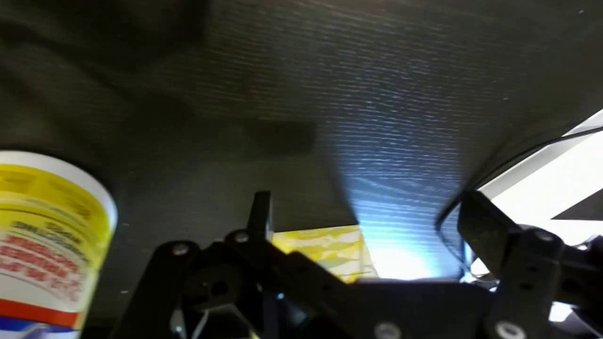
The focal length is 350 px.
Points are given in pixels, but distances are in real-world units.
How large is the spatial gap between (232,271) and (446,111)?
23.4 centimetres

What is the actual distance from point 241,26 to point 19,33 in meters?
0.120

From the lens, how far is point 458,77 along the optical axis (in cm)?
26.4

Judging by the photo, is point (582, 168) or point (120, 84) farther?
point (582, 168)

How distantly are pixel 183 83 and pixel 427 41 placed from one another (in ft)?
0.552

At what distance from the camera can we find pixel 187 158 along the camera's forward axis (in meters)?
0.258

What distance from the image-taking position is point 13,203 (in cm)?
19.2

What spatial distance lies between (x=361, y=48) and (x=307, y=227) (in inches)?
6.80

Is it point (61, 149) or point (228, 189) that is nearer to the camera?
point (61, 149)

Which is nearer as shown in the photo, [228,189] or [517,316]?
[517,316]

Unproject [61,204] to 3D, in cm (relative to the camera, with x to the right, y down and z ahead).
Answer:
(-14.8, 2.1, 21.2)

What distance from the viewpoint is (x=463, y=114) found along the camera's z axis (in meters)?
0.287

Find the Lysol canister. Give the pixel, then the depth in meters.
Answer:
[49,244], 0.189 meters

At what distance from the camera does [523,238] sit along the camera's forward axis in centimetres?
12.0

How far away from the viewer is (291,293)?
84 millimetres

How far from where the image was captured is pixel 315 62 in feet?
0.765

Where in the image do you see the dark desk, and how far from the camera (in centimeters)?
(263,84), 23.6 centimeters

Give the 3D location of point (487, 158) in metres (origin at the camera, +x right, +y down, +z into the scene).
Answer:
(0.174, -0.011, 0.327)

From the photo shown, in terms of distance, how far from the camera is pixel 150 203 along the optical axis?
0.907 feet
